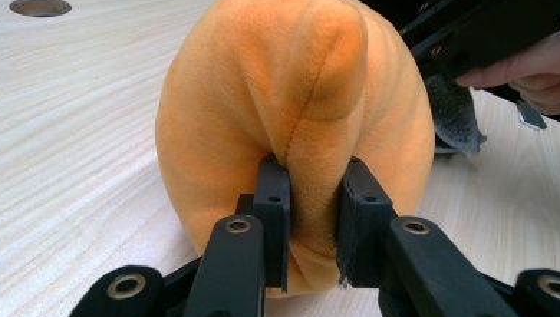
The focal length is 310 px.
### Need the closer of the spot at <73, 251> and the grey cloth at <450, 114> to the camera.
Closer: the spot at <73, 251>

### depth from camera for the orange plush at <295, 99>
It's 8.0 cm away.

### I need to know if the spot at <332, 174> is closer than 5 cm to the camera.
No

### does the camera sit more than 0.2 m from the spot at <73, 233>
No

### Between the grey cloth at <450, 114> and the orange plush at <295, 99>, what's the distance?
Straight line: 18.4 cm.

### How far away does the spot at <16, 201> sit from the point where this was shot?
Maybe 15.7 cm.

